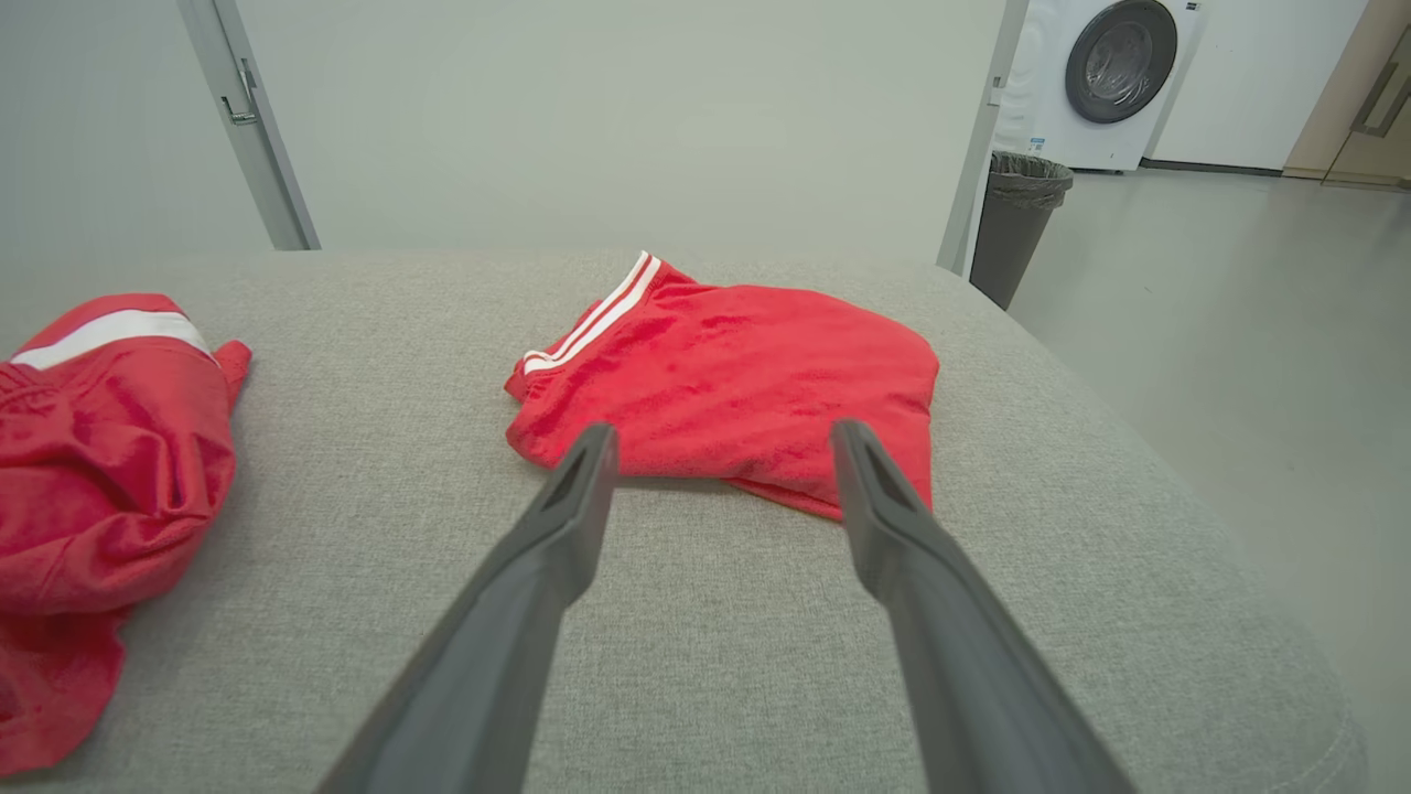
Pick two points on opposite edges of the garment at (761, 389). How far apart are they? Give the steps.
Real span ≈ 19.8 cm
Opposite edges: (544, 350), (928, 419)
Span in the image = sqrt((928 - 544)^2 + (419 - 350)^2) = 390 px
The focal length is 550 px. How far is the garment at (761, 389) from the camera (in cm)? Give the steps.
Distance from the camera = focal length * real span / span in the image = 550 * 19.8 / 390 = 27.9 cm
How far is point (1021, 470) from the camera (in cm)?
27.5
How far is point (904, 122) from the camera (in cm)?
69.3
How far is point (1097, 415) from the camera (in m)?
0.325
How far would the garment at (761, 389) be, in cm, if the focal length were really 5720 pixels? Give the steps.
Distance from the camera = focal length * real span / span in the image = 5720 * 19.8 / 390 = 290.4 cm
